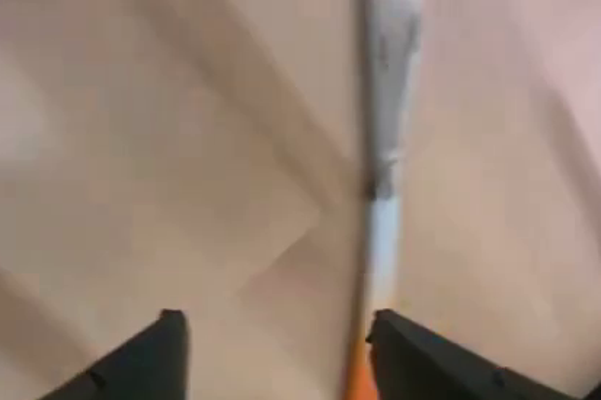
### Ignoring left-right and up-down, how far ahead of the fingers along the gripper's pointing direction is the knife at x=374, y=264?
In the pointing direction, the distance still to close between the jaws and the knife at x=374, y=264 is 2.4 inches.

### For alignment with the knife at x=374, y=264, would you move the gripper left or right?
For alignment with the knife at x=374, y=264, the direction of travel is right.

